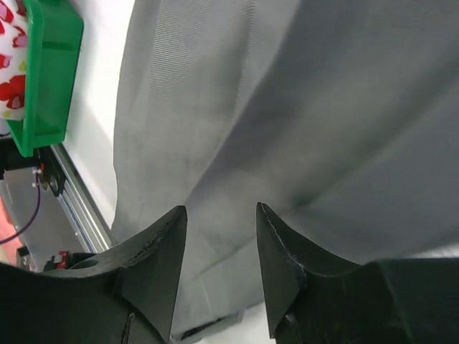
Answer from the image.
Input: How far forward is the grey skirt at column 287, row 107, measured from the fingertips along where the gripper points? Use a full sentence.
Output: The grey skirt at column 287, row 107 lies ahead of the gripper tips, along the gripper axis, by 57 mm.
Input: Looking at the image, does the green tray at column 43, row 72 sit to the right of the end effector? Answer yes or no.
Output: No.
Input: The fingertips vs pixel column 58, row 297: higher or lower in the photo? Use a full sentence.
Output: In the photo, the fingertips appear higher than pixel column 58, row 297.
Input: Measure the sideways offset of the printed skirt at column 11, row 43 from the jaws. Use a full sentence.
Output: The left/right gap between the gripper fingers and the printed skirt at column 11, row 43 measures 247 mm to the left.
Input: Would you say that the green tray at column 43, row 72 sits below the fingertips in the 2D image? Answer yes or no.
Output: No.
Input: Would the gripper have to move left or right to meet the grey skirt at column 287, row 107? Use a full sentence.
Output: With the gripper as reference, the grey skirt at column 287, row 107 sits to the right.
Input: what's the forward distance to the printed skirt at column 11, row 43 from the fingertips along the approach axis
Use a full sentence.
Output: The fingertips would draw even with the printed skirt at column 11, row 43 after a forward move of 243 mm.
